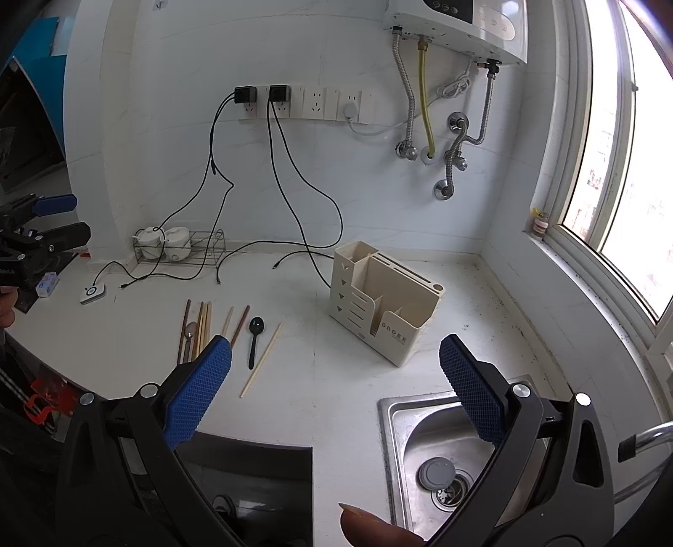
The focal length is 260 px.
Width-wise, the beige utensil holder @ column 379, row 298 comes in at 8.1 in.
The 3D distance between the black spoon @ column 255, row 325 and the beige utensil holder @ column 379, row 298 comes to 10.4 in.
